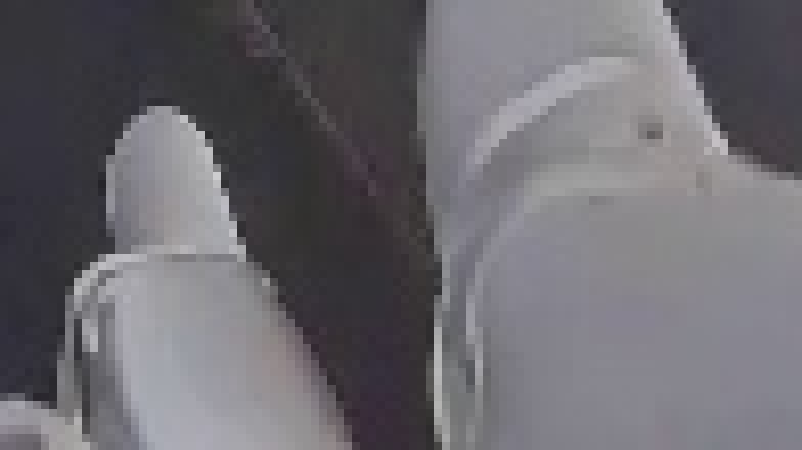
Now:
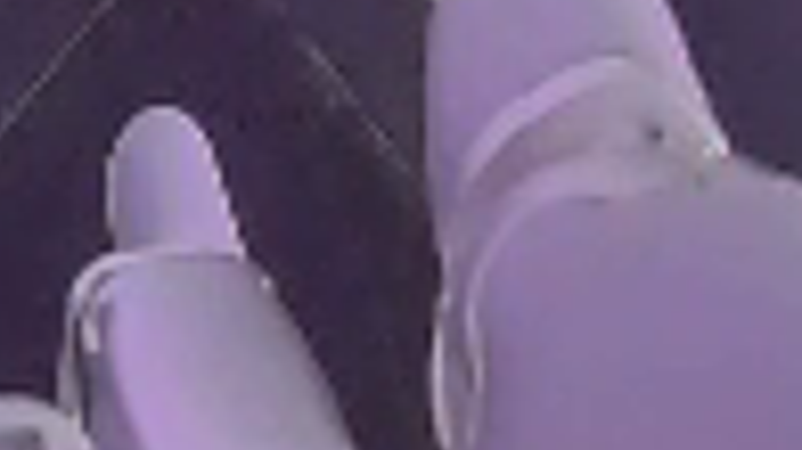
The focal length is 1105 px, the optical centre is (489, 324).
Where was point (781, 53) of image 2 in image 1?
[707, 22]
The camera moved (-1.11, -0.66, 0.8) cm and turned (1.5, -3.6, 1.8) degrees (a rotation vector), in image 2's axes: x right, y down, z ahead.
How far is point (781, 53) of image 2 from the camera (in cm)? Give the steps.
Match in image 1: (707, 22)
Lens distortion: too large to triangulate
Depth by eye ~ 110.1 cm
